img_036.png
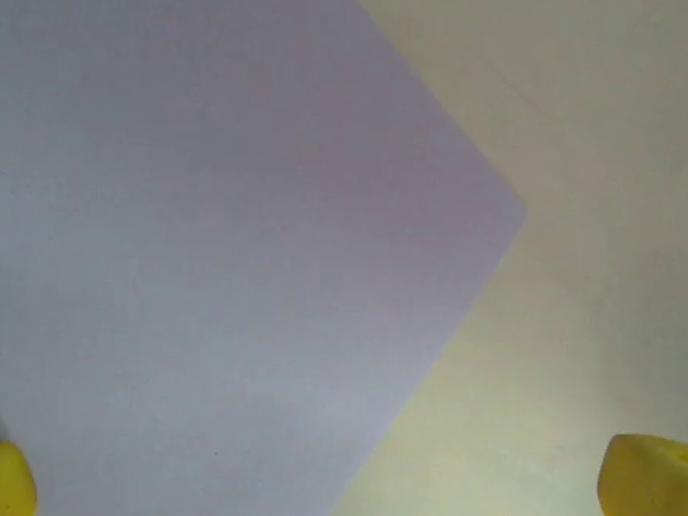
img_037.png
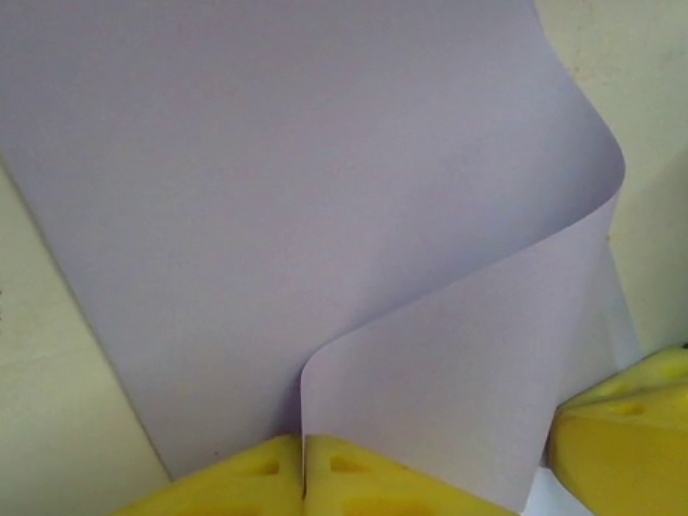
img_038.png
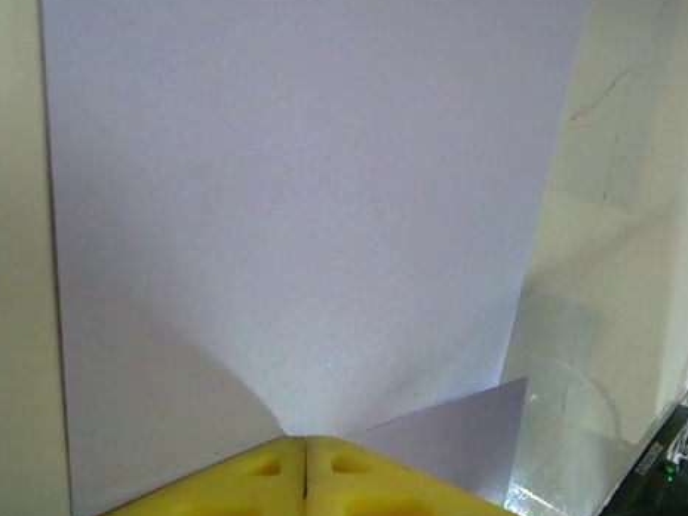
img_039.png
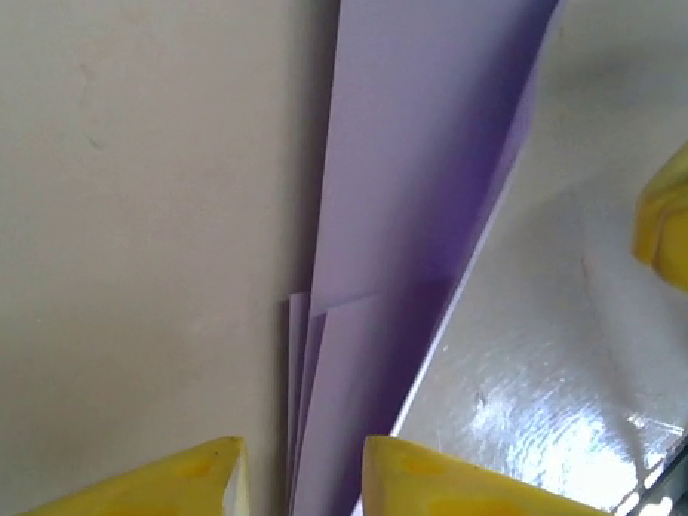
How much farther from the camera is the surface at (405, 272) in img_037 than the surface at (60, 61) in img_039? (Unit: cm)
2.1

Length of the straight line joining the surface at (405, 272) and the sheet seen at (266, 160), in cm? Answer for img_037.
3.2

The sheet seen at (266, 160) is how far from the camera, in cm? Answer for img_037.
9.1

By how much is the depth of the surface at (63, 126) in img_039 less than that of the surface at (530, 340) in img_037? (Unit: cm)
3.2

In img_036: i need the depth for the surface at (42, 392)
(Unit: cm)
8.6

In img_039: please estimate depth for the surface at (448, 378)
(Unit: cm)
16.0

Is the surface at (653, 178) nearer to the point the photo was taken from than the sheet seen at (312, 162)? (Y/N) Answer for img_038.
N

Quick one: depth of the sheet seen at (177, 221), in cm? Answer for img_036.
9.1

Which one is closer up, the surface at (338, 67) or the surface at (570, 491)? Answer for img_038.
surface at (338, 67)

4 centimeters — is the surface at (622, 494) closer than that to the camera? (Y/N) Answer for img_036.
N

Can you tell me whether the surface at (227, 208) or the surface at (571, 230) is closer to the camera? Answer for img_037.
surface at (227, 208)

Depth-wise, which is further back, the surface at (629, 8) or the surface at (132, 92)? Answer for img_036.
surface at (629, 8)

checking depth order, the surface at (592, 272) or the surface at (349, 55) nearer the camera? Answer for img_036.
surface at (349, 55)

